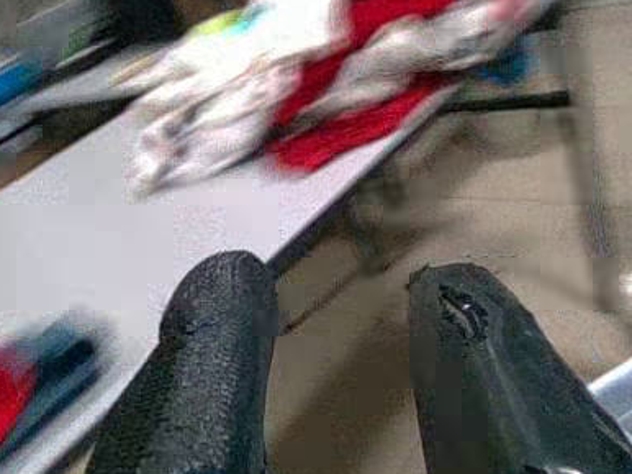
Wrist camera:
How far is it from pixel (542, 379) over to pixel (372, 56), in meters? Answer in JSON.
Answer: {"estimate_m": 0.752}
Depth to pixel (161, 345), please. Give it in meters. Answer in JSON.
Answer: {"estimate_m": 0.075}
Give me the depth of pixel (172, 356). Give it in meters. Answer in JSON.
Answer: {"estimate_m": 0.071}
What's the range from the camera to pixel (25, 466), in meters? Answer in JSON.
Answer: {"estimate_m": 0.448}
How far is pixel (395, 5) from where the picture was taken, in meters? Answer in JSON.
Answer: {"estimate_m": 0.829}
